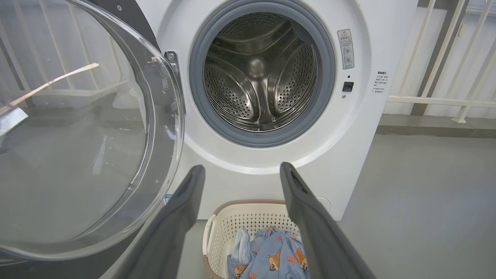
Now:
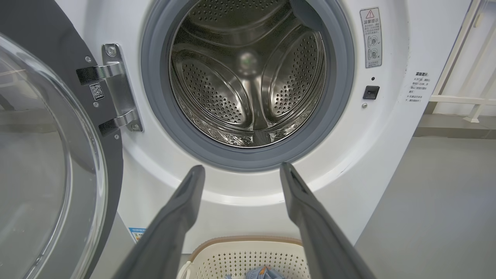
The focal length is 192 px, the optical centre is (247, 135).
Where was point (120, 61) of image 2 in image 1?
[176, 63]
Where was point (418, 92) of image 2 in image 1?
[381, 85]
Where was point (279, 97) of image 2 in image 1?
[282, 96]
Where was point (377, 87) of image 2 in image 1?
[352, 83]
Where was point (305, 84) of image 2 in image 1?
[303, 85]
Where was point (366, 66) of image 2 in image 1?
[343, 68]
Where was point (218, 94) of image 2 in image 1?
[231, 93]
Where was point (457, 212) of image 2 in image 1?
[436, 195]
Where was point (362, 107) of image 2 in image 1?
[342, 97]
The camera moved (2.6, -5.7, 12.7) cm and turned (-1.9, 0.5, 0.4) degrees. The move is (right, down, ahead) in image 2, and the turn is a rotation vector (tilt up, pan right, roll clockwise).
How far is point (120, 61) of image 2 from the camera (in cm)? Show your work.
In image 1: (176, 63)
Lens distortion: small
With the camera's turn undone = (176, 63) rotated by (1.9, -0.5, -0.4) degrees = (173, 56)
Shift in x = 173 - 120 = 53 px
Pixels from centre = 173 - 247 = -74 px
Depth = (focal length * move right - pixels from centre * move ahead) / shift = (192 * 2.6 - (-74) * 12.7) / 53 = (499.2 - (-939.8)) / 53 = 1439 / 53 = 27.2 cm
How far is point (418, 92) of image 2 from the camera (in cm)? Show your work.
In image 1: (381, 85)
Lens distortion: too large to triangulate
Estimated depth ~ 28.2 cm
